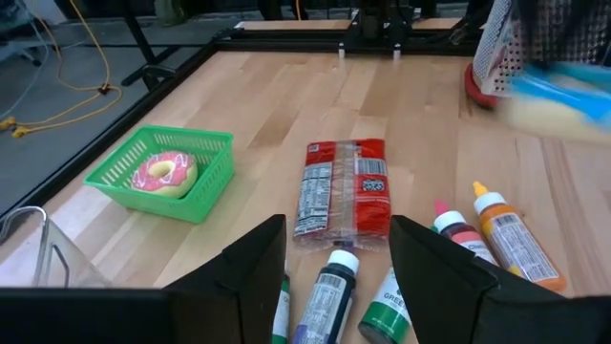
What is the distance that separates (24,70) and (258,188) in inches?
168.38

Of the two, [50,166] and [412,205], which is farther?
[50,166]

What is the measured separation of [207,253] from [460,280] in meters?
0.31

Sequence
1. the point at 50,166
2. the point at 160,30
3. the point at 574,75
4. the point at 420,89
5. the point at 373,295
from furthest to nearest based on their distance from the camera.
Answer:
the point at 160,30
the point at 50,166
the point at 420,89
the point at 373,295
the point at 574,75

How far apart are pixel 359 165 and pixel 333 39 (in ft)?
1.27

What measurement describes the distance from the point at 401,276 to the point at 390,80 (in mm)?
495

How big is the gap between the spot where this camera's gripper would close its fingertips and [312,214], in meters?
0.22

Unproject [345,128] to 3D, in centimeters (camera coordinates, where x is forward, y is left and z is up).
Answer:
(45.7, -5.4, 6.9)

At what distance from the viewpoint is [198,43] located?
3114 millimetres

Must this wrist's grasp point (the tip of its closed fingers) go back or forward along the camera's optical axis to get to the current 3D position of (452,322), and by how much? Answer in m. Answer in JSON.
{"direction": "back", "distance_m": 0.042}

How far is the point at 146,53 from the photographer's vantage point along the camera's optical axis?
9.391ft

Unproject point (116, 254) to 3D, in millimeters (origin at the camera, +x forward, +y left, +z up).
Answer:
(350, 218, -91)

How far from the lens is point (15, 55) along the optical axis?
353.3 centimetres

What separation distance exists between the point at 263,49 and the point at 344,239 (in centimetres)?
54.0

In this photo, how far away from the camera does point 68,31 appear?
394.6cm

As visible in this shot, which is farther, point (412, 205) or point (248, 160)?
point (248, 160)

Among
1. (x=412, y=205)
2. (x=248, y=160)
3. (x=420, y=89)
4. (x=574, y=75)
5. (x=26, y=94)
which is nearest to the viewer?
(x=574, y=75)

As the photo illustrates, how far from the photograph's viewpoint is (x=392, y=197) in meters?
0.36

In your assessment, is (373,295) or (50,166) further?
(50,166)

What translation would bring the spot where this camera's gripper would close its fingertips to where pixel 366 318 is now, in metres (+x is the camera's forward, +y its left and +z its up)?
(0.136, -0.036, -0.095)

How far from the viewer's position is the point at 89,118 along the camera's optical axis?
237.4 centimetres

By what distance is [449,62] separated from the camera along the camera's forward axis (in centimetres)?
55.2

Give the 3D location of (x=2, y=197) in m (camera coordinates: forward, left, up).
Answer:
(1.825, 1.823, -0.132)

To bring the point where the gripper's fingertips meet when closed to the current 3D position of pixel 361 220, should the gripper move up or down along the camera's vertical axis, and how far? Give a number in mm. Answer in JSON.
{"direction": "down", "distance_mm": 27}

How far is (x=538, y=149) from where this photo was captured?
0.38 meters

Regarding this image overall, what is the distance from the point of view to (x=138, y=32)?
2762 mm

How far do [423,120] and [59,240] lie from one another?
44.1 cm
